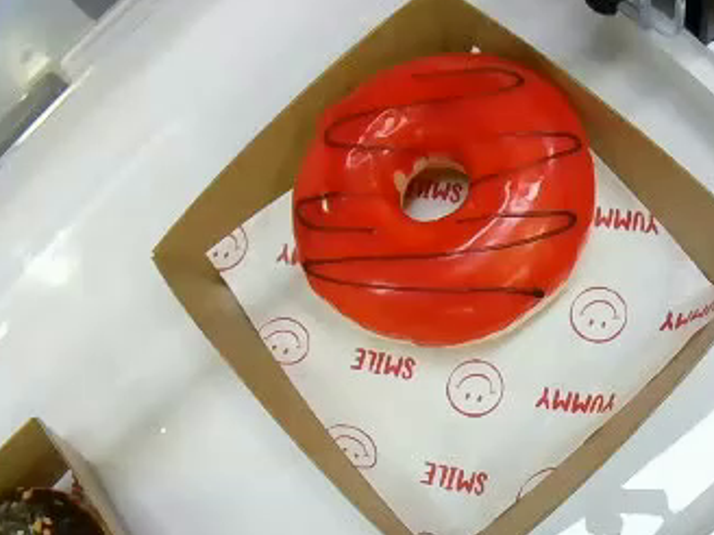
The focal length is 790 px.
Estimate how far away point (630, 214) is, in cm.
24.4
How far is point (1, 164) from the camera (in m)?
0.282
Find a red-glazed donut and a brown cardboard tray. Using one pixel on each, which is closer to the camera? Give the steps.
Red-glazed donut: pixel (451, 279), depth ≈ 21.6 cm
Brown cardboard tray: pixel (436, 22), depth ≈ 24.0 cm
Depths: 21.6 < 24.0
Answer: red-glazed donut
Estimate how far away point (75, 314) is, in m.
0.272
